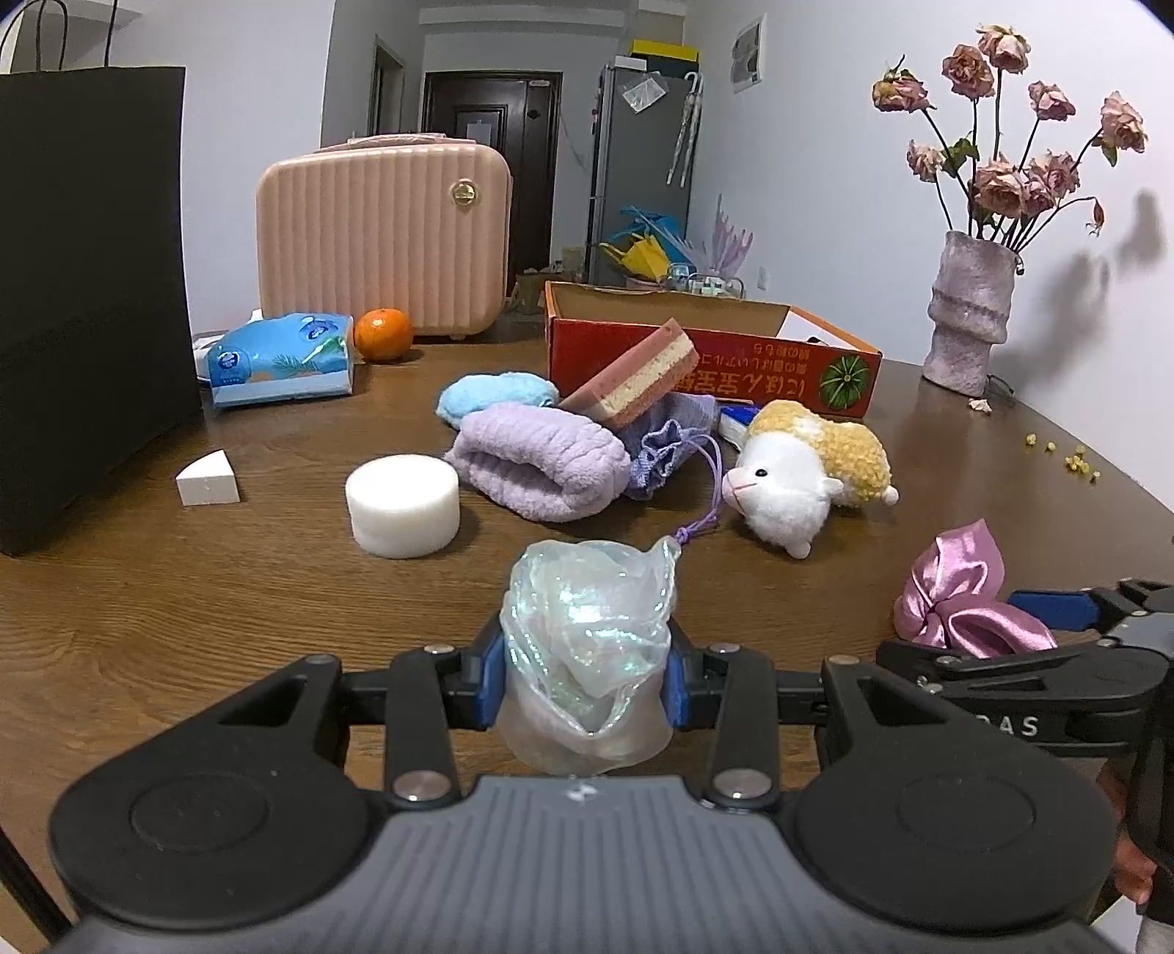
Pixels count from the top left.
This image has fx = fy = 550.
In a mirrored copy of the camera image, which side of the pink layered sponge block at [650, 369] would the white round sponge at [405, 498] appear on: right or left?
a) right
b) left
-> a
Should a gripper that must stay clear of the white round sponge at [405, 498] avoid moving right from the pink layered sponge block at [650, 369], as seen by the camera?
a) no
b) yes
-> a
